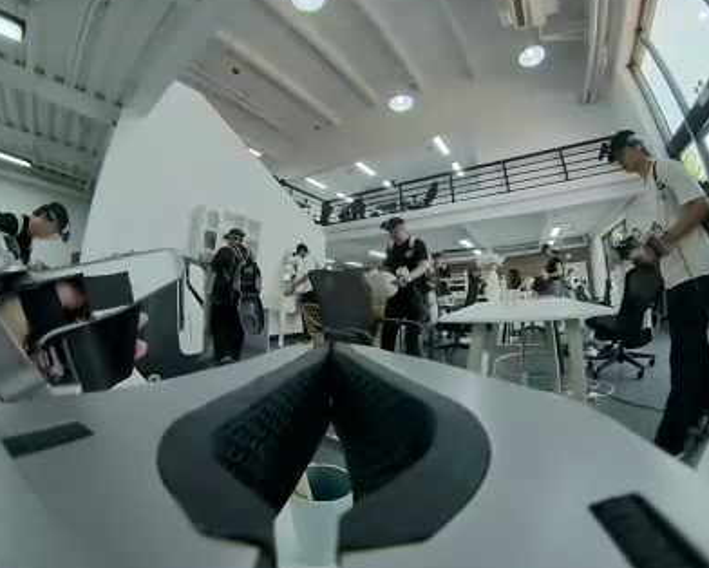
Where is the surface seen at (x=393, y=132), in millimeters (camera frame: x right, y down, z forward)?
(1004, -3636, 5968)

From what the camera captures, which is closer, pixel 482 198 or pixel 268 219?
pixel 268 219

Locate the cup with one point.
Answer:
(315, 518)

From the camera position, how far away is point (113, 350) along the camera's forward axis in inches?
6.08

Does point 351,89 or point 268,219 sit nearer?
point 268,219

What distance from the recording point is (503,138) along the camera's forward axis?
4818 millimetres

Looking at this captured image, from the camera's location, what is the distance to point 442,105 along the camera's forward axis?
529.5 cm

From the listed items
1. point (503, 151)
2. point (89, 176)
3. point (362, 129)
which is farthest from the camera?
point (362, 129)

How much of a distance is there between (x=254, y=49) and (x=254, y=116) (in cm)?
219.4

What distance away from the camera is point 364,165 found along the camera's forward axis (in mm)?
6727

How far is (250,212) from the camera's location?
3.927 m

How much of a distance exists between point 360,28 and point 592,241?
779.7 cm

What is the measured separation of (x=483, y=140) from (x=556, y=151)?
1513 mm

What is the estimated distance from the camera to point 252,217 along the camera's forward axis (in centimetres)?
394.6

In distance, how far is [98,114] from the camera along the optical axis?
1.740 metres

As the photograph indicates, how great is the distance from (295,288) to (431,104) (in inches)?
203.63

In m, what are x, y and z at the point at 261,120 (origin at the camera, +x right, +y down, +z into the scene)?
(-2.616, -4.474, 6.430)

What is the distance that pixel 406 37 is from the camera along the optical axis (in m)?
3.944
